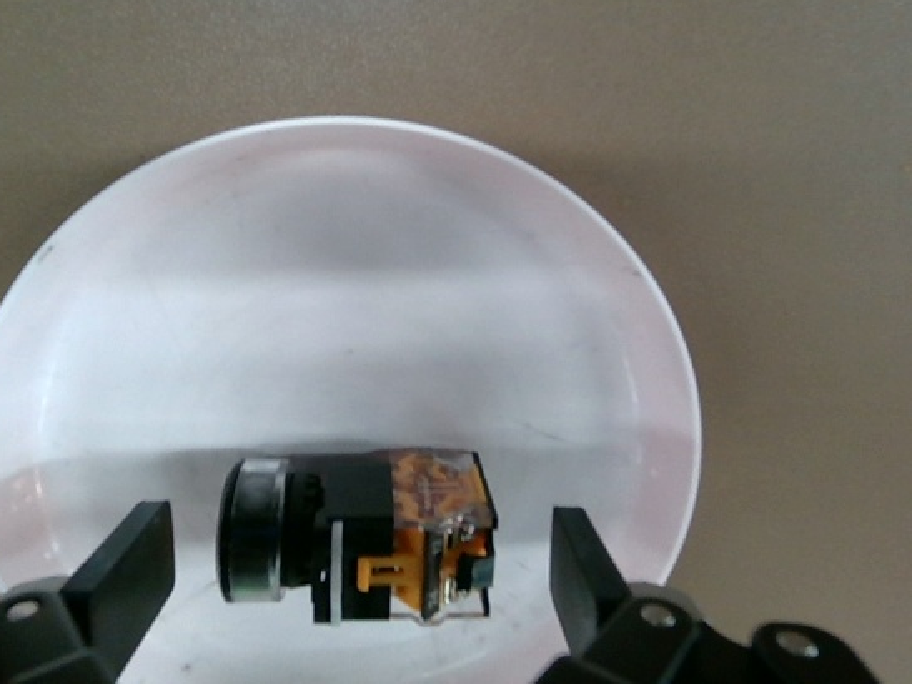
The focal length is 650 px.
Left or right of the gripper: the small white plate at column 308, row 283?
left
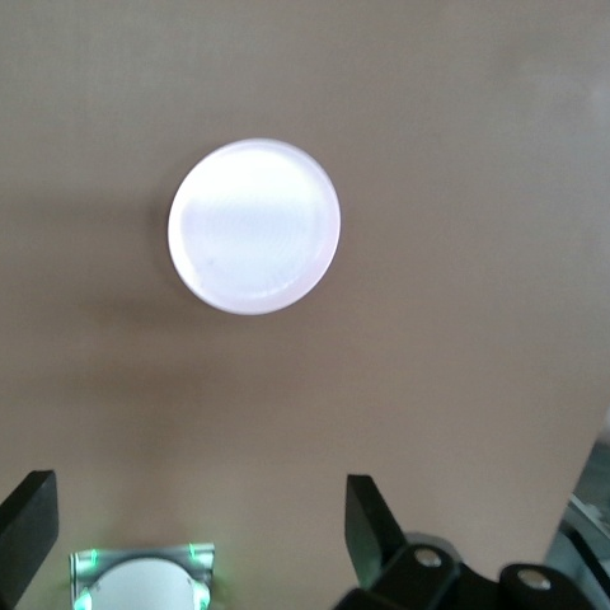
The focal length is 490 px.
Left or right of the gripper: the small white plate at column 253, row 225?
right
